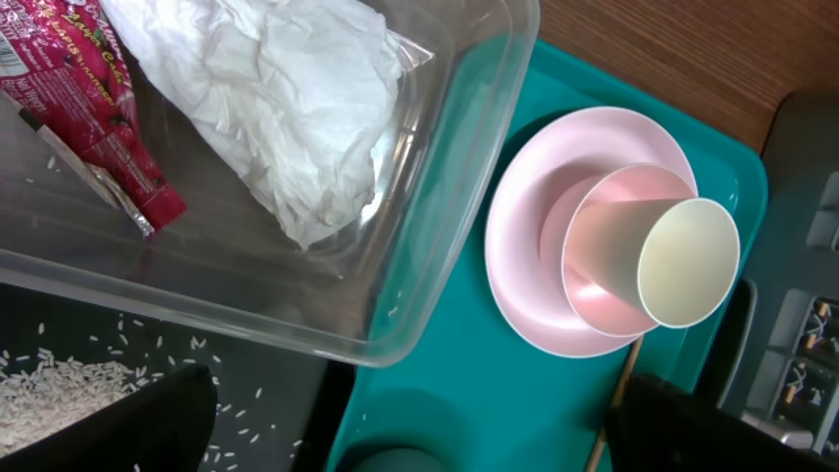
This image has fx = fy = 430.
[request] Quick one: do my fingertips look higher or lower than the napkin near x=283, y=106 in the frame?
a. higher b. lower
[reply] b
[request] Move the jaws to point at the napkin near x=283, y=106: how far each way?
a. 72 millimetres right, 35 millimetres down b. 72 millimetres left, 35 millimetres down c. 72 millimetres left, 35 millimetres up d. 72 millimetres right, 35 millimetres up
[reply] c
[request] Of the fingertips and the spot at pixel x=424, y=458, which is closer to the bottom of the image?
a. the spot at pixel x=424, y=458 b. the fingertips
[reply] a
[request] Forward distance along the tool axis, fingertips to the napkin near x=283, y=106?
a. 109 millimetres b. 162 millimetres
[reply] b
